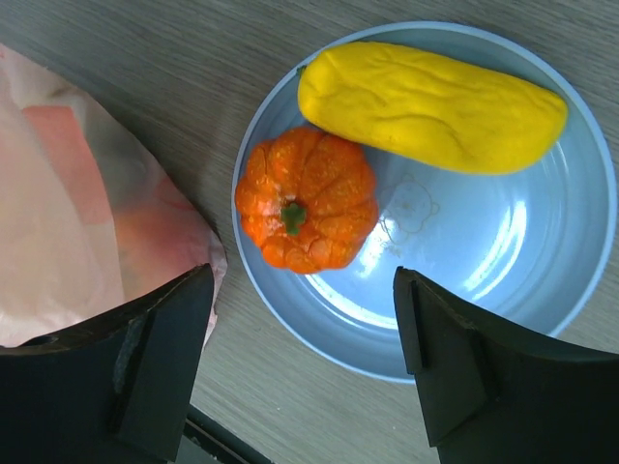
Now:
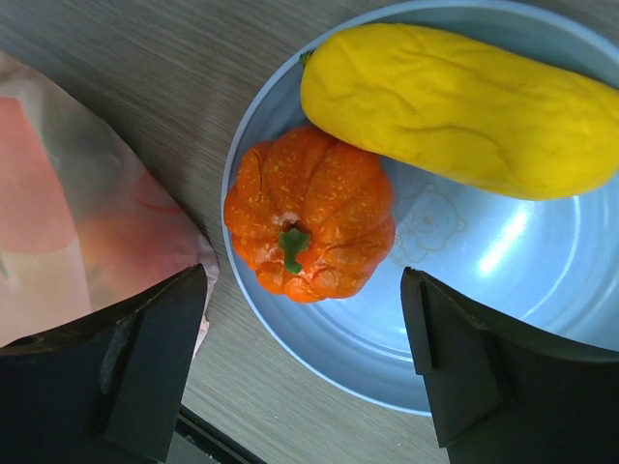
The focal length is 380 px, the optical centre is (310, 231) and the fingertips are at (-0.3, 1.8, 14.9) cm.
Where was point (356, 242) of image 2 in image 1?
[344, 212]
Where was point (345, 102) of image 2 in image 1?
[332, 100]
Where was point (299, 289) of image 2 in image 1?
[298, 259]
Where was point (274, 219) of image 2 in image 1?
[276, 197]
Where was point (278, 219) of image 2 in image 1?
[279, 197]
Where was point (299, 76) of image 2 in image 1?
[296, 85]
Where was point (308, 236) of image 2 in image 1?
[305, 210]
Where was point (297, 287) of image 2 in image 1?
[296, 257]
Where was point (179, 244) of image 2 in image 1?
[194, 236]
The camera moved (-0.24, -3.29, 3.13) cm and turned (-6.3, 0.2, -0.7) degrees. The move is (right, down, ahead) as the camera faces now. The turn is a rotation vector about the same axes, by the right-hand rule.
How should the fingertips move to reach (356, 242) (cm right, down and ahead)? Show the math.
In image 1: (344, 212)
Lens distortion: small
Without the rotation = (344, 212) rotated by (6.3, -0.2, 0.7) degrees = (344, 170)
Disparity in y = 170 − 242 = -72 px
Pixels from centre = 170 − 231 = -61 px
Depth = (focal length × move down − pixels from centre × move ahead) / disparity = (380 × (-3.29) − (-61) × 3.13) / (-72) = (-1250.2 − (-190.93)) / (-72) = -1059.27 / (-72) = 14.7 cm
Right of the camera = (x − centre x) × depth / focal length = (356 − 310) × 14.7 / 380 = 1.8 cm
Down from the camera = (y − centre y) × depth / focal length = (242 − 231) × 14.7 / 380 = 0.4 cm
From the fingertips = (right, down, depth) − fingertips = (1.8, 0.4, 14.7) − (-0.3, 1.8, 14.9) = (2.1, -1.4, -0.2) cm
Between the fingers? maybe
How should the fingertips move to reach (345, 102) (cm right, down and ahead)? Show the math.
In image 1: (332, 100)
Lens distortion: small
Without the rotation = (332, 100) rotated by (6.3, -0.2, 0.7) degrees = (334, 52)
Disparity in y = 52 − 102 = -50 px
Pixels from centre = 52 − 231 = -179 px
Depth = (focal length × move down − pixels from centre × move ahead) / disparity = (380 × (-3.29) − (-179) × 3.13) / (-50) = (-1250.2 − (-560.27)) / (-50) = -689.93 / (-50) = 13.8 cm
Right of the camera = (x − centre x) × depth / focal length = (345 − 310) × 13.8 / 380 = 1.3 cm
Down from the camera = (y − centre y) × depth / focal length = (102 − 231) × 13.8 / 380 = -4.7 cm
From the fingertips = (right, down, depth) − fingertips = (1.3, -4.7, 13.8) − (-0.3, 1.8, 14.9) = (1.6, -6.5, -1.1) cm
Between the fingers? no
